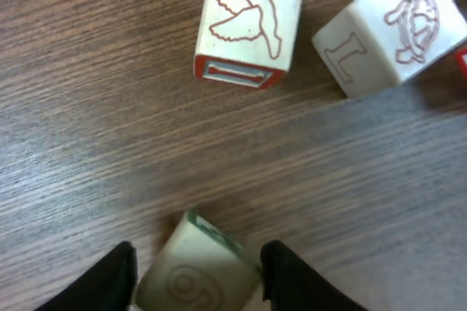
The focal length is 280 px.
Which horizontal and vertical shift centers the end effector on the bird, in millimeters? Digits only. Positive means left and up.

(-14, 68)

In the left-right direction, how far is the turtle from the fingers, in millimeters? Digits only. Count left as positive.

-59

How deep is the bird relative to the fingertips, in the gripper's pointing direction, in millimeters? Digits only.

21

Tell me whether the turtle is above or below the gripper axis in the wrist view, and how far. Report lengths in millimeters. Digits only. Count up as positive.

66

